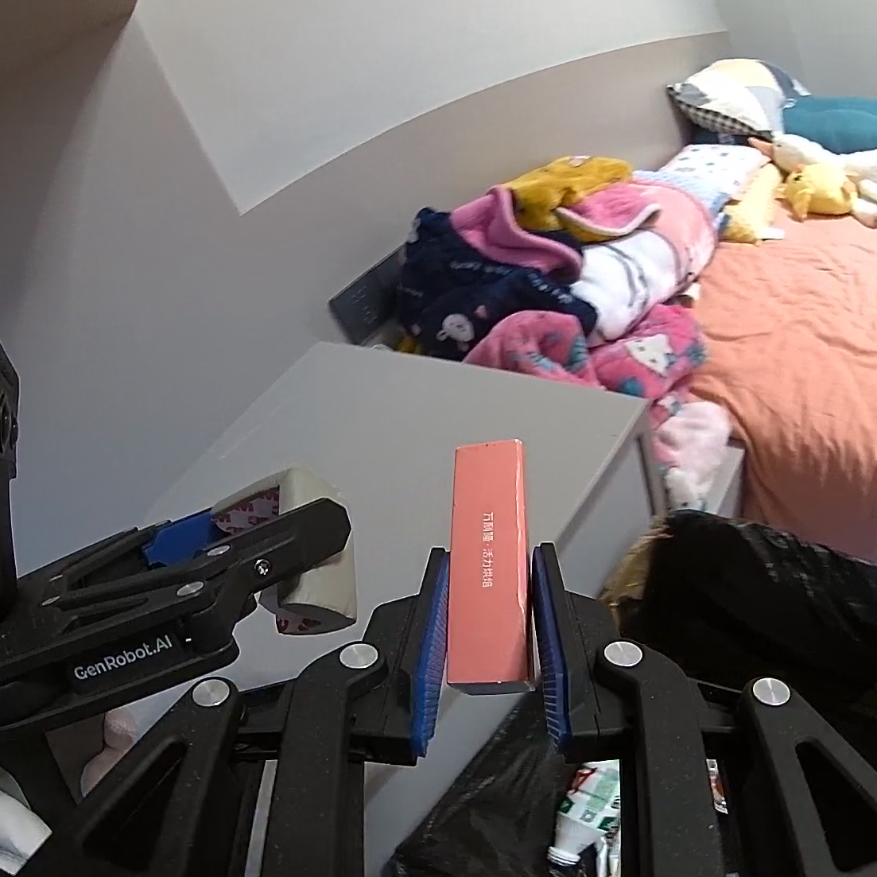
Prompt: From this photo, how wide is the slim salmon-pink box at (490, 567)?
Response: About 1.9 centimetres.

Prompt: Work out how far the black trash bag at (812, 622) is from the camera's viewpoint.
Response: About 30.7 centimetres.

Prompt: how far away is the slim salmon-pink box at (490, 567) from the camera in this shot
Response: About 11.4 centimetres.

